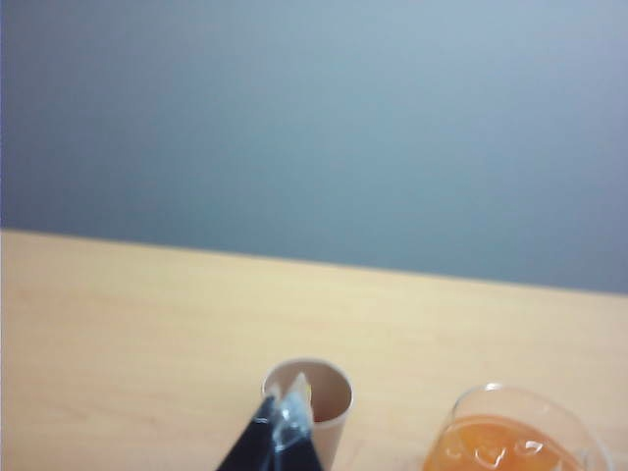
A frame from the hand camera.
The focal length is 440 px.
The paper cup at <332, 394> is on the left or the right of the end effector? Right
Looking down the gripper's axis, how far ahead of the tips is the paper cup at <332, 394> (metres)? 0.205 m
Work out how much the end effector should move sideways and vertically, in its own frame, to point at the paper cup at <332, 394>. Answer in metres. Right by 0.016 m / down by 0.225 m
